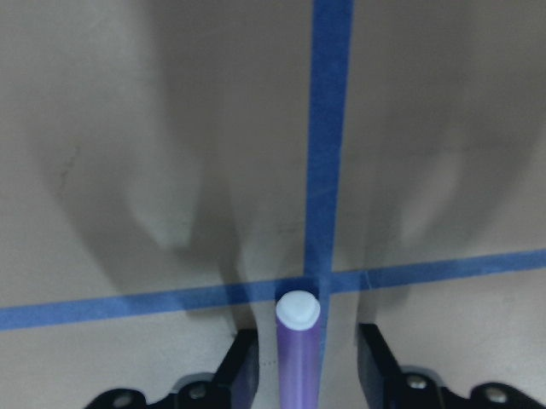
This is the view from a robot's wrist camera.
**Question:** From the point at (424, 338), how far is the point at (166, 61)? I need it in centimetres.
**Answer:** 15.2 cm

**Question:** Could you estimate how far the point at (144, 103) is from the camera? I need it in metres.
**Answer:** 0.101 m

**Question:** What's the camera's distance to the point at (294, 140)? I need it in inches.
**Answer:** 4.5 in

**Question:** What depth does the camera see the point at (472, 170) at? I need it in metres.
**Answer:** 0.129 m

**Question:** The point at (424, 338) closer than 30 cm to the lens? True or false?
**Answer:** True

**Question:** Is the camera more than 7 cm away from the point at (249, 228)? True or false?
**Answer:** True

